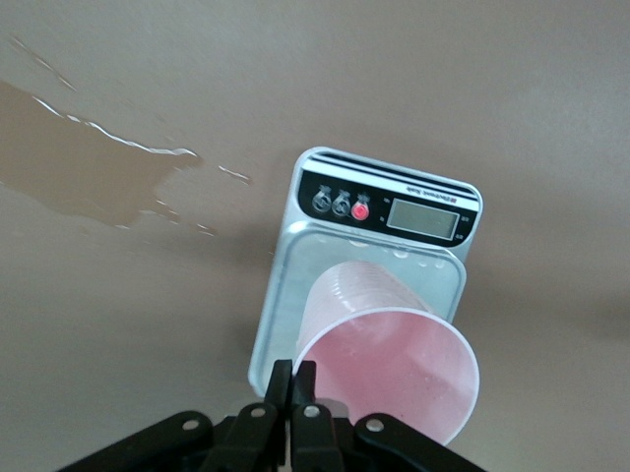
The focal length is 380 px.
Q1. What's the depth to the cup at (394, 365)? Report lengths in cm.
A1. 22.5 centimeters

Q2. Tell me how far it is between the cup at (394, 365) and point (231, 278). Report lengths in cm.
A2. 14.6 centimeters

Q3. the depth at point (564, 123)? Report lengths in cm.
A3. 30.2 centimeters

